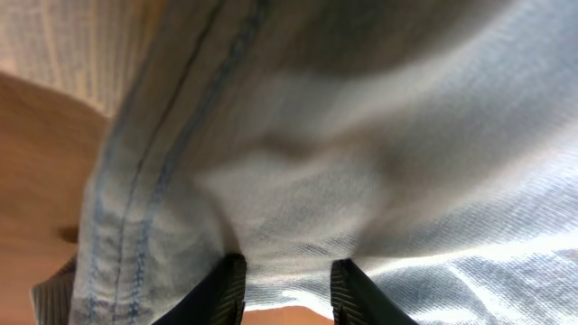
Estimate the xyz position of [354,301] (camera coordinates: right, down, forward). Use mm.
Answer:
(15, 31, 66)

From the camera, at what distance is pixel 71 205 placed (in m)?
0.07

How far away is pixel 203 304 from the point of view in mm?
61

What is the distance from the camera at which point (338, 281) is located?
83 millimetres

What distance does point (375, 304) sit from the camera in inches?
2.43

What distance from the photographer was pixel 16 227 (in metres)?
0.08

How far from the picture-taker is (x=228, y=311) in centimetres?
7.4

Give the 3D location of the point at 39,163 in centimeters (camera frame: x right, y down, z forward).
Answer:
(-5.4, 0.0, 6.2)

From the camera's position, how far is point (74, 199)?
7.2 cm

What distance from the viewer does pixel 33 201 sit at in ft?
0.24

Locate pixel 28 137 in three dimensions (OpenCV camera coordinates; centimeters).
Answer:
(-5.1, -0.5, 5.7)

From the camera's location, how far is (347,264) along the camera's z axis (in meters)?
0.08
